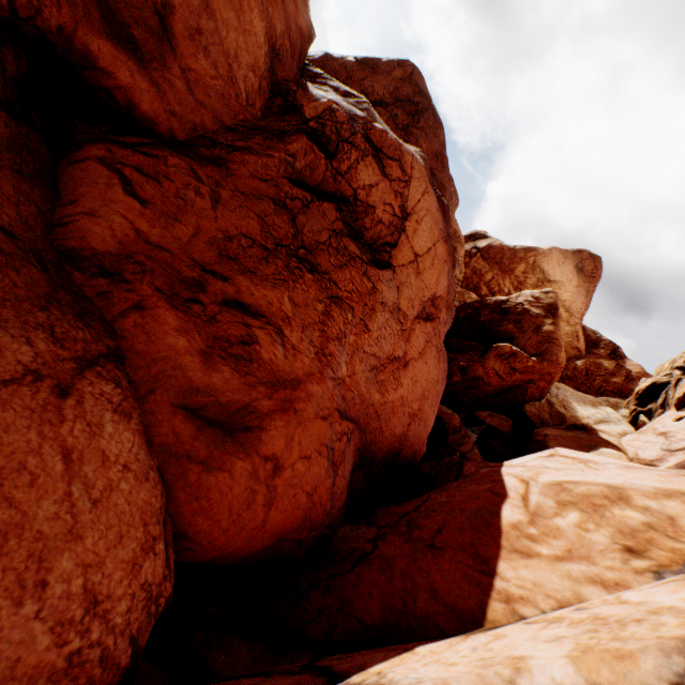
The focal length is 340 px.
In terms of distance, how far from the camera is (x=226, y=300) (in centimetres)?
711

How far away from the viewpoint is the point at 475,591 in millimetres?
6371

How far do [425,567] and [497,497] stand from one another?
2.40 metres

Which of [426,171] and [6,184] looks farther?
[426,171]

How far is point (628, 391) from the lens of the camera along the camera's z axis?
3866 cm

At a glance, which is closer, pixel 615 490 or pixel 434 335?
pixel 615 490

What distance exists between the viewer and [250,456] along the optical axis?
6129mm

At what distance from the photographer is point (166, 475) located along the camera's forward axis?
5.35m

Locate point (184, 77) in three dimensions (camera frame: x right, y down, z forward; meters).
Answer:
(-4.25, -7.13, 9.22)

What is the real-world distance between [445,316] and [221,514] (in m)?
13.1

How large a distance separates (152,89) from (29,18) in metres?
2.29

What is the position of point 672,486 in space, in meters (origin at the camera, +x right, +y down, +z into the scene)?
(7.16, 3.12, 7.43)

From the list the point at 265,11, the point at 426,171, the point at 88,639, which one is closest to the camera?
the point at 88,639

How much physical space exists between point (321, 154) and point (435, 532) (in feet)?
39.5

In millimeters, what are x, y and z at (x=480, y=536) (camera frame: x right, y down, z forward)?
(2957, 4176, 7363)

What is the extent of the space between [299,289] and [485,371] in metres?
23.0

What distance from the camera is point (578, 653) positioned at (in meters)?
3.20

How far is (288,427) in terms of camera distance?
657cm

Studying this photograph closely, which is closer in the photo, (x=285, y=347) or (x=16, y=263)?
(x=16, y=263)

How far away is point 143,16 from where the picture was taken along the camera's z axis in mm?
8477

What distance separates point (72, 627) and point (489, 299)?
33.7 m

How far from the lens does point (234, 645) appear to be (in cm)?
682

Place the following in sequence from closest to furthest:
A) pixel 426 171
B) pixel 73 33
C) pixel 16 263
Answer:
1. pixel 16 263
2. pixel 73 33
3. pixel 426 171
